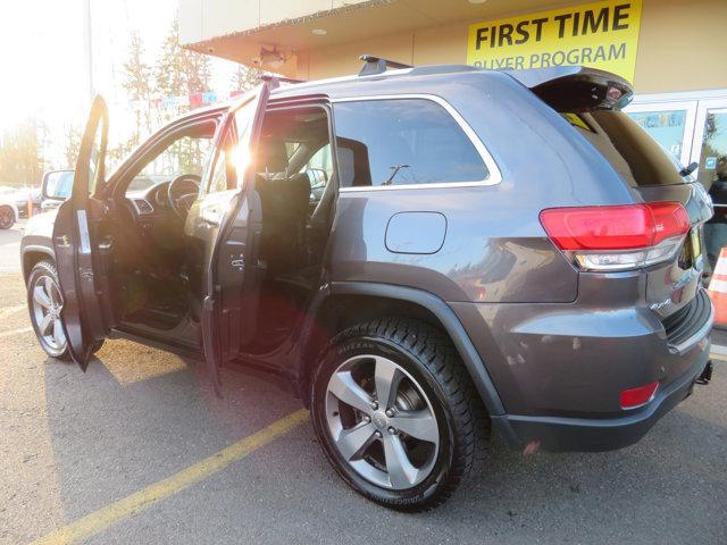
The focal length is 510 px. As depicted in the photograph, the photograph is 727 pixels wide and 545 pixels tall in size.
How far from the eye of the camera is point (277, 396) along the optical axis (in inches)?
133

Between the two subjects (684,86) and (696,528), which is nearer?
(696,528)

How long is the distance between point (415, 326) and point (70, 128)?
14216 millimetres

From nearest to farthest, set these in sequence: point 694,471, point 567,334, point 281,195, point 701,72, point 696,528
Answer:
1. point 567,334
2. point 696,528
3. point 694,471
4. point 281,195
5. point 701,72

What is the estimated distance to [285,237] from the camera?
3258 millimetres

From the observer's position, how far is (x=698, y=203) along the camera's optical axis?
2303 millimetres

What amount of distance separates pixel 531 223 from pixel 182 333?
2.18 meters

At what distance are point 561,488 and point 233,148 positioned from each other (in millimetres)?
2394

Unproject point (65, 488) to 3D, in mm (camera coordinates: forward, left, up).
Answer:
(2367, 1392, -1010)

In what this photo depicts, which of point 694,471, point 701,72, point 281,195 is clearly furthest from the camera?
point 701,72

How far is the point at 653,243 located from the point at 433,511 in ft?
4.70

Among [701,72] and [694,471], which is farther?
[701,72]

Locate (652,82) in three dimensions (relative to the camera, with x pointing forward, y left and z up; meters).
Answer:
(6.84, -3.90, 2.57)

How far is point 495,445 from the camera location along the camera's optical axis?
280 centimetres

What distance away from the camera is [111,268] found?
3.19 m

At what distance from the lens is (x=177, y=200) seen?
3836 mm

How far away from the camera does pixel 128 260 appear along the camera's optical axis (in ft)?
11.2

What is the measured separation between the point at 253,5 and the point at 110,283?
7264 mm

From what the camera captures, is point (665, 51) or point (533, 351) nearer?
point (533, 351)

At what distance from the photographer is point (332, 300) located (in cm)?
244

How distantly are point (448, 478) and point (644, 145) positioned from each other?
173cm

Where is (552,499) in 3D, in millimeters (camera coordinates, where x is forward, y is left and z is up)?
(2346, -875, -1049)

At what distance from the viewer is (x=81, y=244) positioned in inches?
115
